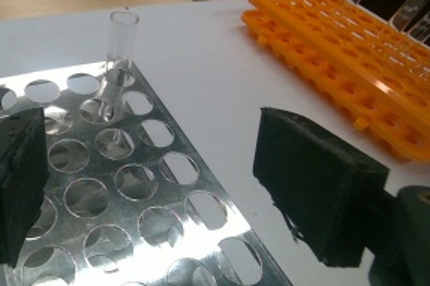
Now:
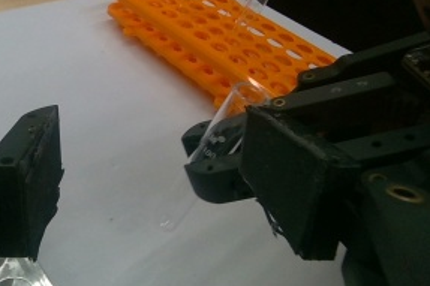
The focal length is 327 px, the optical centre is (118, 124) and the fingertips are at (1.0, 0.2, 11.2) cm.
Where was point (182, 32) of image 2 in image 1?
[326, 46]
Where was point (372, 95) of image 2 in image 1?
out of view
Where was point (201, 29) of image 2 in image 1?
[347, 46]
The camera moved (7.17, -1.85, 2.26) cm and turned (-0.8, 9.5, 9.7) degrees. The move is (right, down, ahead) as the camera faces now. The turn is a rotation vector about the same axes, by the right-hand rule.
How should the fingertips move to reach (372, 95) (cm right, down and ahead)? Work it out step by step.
Match in image 1: out of view, so can't triangulate
Depth by eye ~ 13.8 cm
Right of the camera ~ 10.9 cm
Down from the camera ~ -1.3 cm
From the fingertips = (right, down, depth) - fingertips = (10.9, -1.3, 13.8) - (1.0, 0.2, 11.2) = (9.9, -1.5, 2.6) cm
Between the fingers? no
